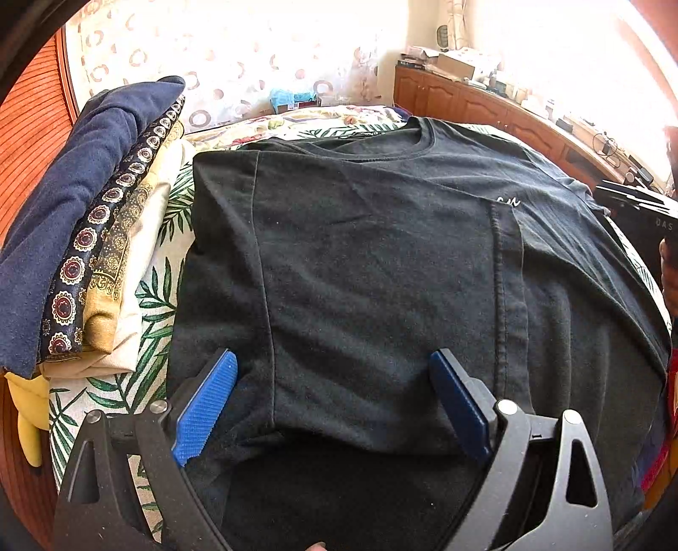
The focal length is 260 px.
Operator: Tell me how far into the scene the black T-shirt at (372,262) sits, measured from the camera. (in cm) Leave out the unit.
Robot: 13.6
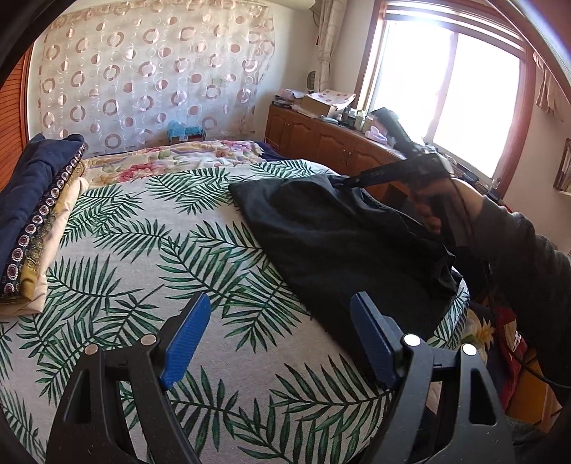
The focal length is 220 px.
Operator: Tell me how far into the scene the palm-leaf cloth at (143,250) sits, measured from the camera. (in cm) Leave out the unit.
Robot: 20.1
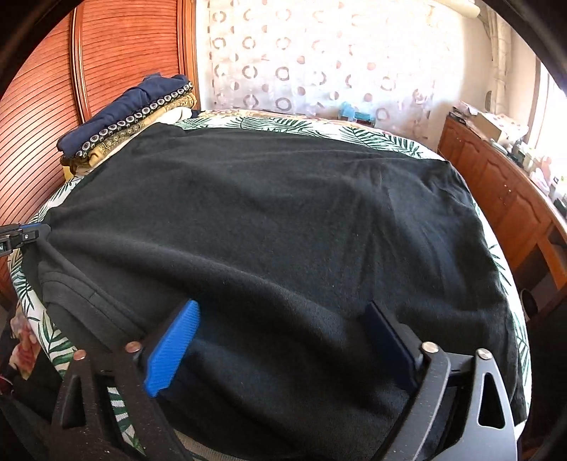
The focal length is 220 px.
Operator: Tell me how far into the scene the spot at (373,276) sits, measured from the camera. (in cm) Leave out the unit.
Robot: 12.0
